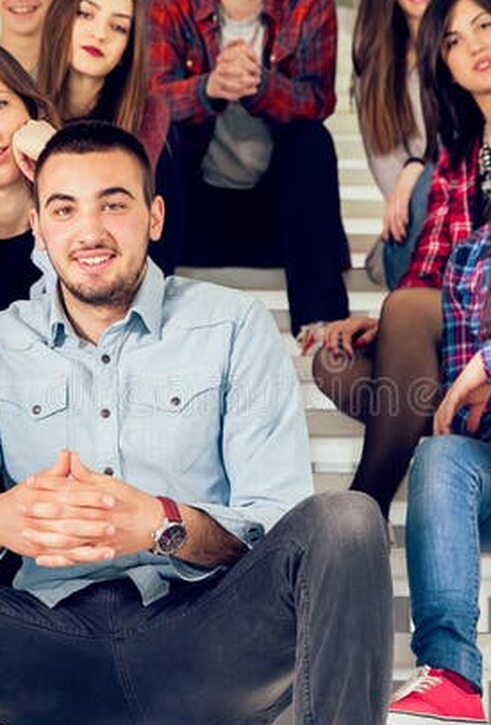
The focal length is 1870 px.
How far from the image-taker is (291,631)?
2095 mm

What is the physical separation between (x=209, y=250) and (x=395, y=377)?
91 centimetres

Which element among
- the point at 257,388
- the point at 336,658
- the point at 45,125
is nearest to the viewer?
the point at 336,658

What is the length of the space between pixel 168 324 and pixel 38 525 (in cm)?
43

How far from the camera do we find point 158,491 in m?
2.38

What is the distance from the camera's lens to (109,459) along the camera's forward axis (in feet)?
7.83

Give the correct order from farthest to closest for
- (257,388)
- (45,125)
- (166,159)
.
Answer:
(166,159)
(45,125)
(257,388)

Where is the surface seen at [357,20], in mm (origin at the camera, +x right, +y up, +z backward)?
(225, 683, -3735)

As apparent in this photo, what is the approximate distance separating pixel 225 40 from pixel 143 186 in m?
1.27

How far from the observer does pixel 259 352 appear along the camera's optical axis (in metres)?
2.39

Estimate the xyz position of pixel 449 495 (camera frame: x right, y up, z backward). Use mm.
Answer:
(267, -174, -2445)

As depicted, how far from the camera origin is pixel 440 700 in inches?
89.3

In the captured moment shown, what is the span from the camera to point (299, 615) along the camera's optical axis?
201 centimetres

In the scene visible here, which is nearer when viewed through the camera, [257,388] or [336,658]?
[336,658]

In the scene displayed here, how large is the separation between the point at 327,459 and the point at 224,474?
0.73m

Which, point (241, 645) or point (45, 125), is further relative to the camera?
point (45, 125)

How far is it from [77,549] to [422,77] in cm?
153

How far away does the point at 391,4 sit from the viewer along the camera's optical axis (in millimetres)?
3706

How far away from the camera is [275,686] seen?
7.24ft

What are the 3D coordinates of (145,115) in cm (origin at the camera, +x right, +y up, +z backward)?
(-18, 45, -337)

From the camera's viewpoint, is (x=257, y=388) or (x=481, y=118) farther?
(x=481, y=118)

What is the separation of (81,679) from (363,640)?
42 cm

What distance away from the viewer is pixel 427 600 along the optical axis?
236 cm
